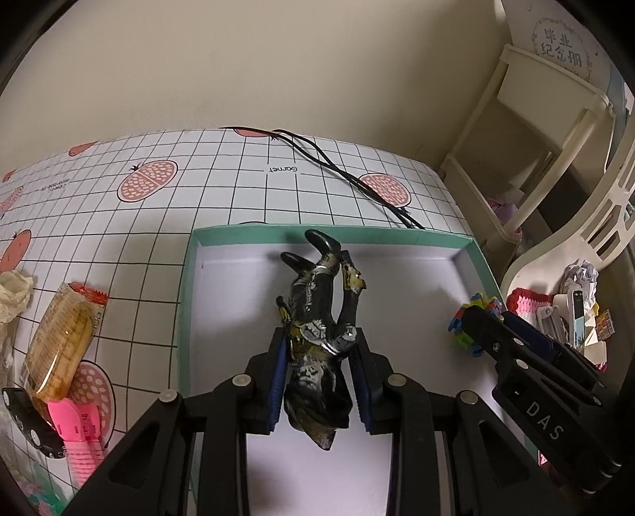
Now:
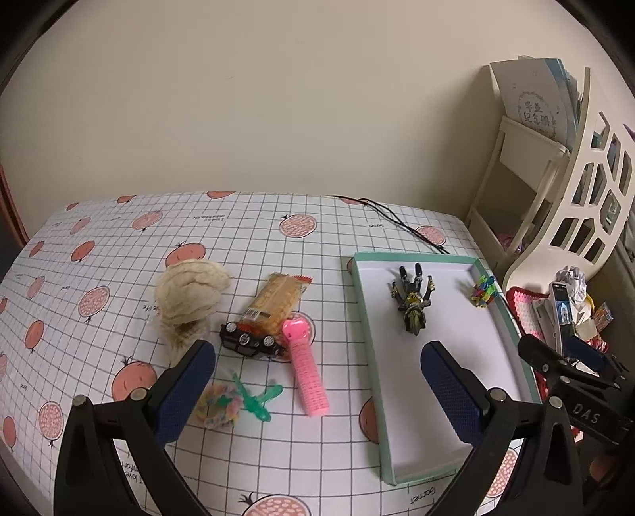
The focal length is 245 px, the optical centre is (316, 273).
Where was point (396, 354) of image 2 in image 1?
[274, 478]
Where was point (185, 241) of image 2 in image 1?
[20, 229]
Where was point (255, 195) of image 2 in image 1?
[117, 141]
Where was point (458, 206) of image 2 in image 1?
[429, 150]
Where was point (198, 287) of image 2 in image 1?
out of view
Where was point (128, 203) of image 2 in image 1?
[7, 181]
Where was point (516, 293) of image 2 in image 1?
[520, 298]
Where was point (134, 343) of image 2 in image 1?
out of view
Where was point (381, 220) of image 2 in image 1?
[296, 160]
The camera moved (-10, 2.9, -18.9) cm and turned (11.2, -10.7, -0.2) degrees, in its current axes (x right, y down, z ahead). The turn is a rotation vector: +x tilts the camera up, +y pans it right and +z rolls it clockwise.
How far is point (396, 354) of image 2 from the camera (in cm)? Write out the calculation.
In image 1: (274, 478)
Lens distortion: too large to triangulate
Depth by eye ≈ 26.2 cm
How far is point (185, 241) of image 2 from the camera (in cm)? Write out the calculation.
In image 1: (20, 229)
Lens distortion: too large to triangulate
Depth by eye ≈ 37.2 cm
